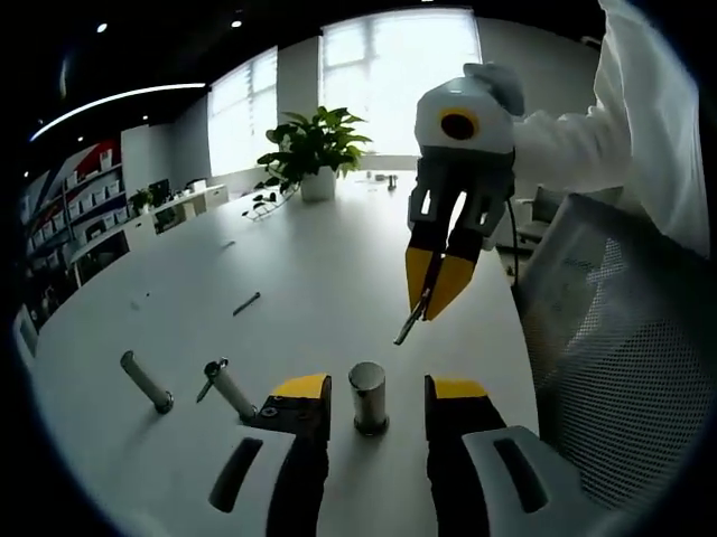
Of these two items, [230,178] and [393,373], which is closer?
[393,373]

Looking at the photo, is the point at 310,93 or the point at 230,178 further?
the point at 230,178

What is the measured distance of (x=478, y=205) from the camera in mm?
155

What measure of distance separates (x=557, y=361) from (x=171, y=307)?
518 mm

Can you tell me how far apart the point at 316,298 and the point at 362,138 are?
0.657 meters

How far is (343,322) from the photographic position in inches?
9.89

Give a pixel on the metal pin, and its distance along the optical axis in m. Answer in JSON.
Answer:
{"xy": [368, 392], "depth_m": 0.111}

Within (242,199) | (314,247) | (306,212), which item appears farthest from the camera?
(242,199)

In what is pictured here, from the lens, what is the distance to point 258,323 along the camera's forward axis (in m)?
0.247

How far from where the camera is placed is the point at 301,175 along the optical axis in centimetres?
70.3

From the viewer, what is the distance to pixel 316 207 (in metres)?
0.726

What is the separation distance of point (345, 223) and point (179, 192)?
3.581 meters

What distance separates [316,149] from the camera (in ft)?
2.379

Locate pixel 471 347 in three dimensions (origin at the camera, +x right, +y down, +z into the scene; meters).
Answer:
(0.095, 0.073, 0.211)

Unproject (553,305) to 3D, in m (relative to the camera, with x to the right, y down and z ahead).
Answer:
(0.220, 0.040, 0.227)

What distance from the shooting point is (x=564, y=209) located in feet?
0.731

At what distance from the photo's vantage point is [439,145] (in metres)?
0.153

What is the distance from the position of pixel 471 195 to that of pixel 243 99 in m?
3.956
